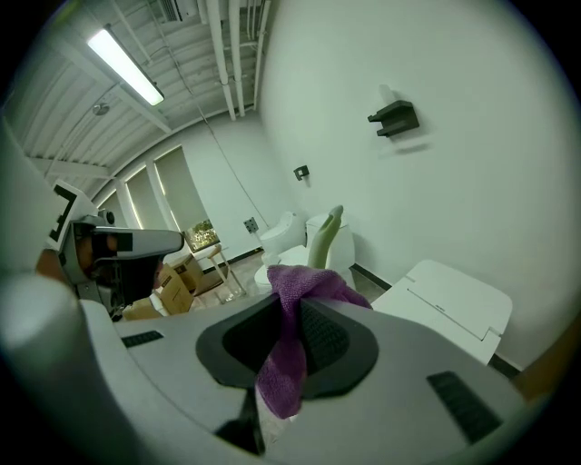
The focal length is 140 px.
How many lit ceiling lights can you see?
I can see one lit ceiling light.
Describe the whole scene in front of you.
A purple cloth is held in the dark jaws of a gripper, with a white toilet and a pale green object behind it. A white box-like piece with a flat lid stands to the right by a plain wall with dark fixtures on it. On the left are another piece of robotic-looking equipment, cardboard boxes and tall windows, under an exposed ceiling.
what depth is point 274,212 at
Roughly 2.549 metres
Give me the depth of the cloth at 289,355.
Roughly 0.092 metres
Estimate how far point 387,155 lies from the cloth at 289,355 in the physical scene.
Roughly 0.768 metres
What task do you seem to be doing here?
I seem to be cleaning or tidying a bathroom-like area with a cloth.
